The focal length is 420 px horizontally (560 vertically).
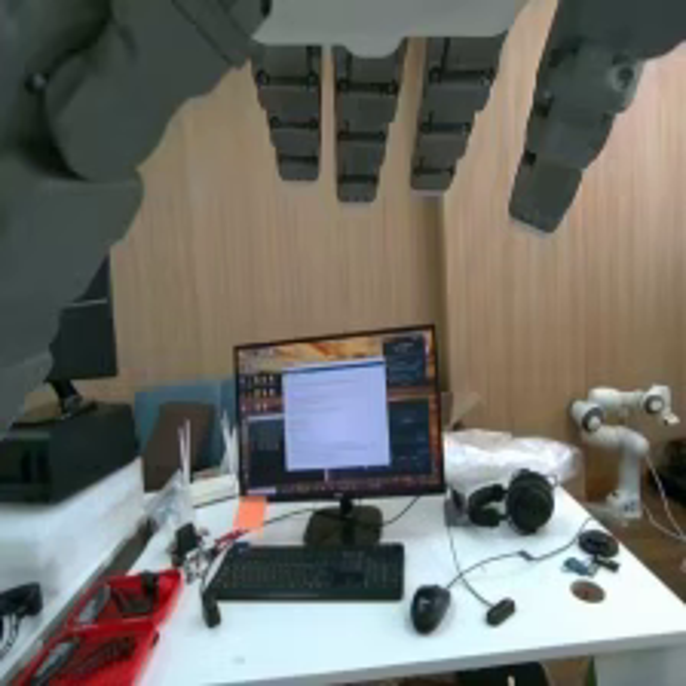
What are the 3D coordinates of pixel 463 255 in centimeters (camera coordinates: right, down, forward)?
(67.9, -37.7, 244.8)

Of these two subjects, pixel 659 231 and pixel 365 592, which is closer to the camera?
pixel 365 592

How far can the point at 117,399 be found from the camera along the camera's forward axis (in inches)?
105.24

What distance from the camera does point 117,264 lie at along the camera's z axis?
8.622 ft

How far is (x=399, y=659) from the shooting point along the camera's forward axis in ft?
2.347

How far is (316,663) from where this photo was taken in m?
0.726

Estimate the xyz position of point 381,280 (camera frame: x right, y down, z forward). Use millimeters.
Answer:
(211, -289, 2633)

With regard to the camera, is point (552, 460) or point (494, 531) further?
point (552, 460)

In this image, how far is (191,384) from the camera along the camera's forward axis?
2654mm

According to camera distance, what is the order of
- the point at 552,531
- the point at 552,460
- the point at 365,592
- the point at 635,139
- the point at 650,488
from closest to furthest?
1. the point at 365,592
2. the point at 552,531
3. the point at 552,460
4. the point at 635,139
5. the point at 650,488

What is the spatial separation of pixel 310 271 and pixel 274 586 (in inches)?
73.90

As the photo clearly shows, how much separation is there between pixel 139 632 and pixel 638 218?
286.8cm

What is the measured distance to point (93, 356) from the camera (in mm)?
1129

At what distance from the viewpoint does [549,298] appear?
247.0cm

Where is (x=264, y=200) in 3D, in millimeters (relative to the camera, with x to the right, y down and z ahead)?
(-513, -660, 2605)

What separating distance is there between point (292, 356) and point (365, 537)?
0.387m

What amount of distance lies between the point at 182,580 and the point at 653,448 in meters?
2.791

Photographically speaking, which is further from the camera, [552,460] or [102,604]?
[552,460]

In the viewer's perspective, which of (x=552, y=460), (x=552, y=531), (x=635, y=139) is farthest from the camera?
(x=635, y=139)

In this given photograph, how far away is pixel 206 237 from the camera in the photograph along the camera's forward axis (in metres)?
2.619

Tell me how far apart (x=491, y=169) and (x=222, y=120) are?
5.394 ft

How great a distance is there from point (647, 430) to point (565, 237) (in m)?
1.051

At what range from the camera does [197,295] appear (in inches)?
103.89
